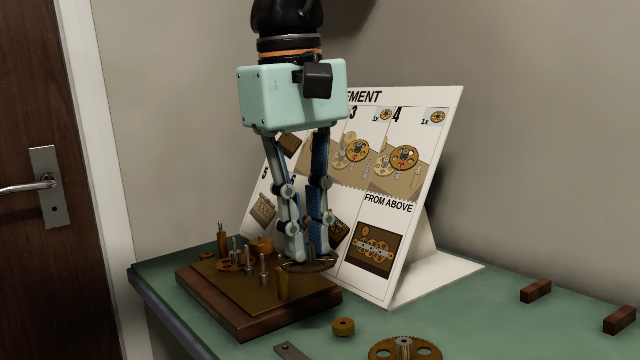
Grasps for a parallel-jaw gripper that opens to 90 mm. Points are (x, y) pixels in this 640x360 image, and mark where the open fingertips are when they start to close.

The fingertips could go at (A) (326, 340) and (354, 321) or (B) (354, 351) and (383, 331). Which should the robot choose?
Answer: A

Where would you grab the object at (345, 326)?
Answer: [[322, 333], [364, 330]]

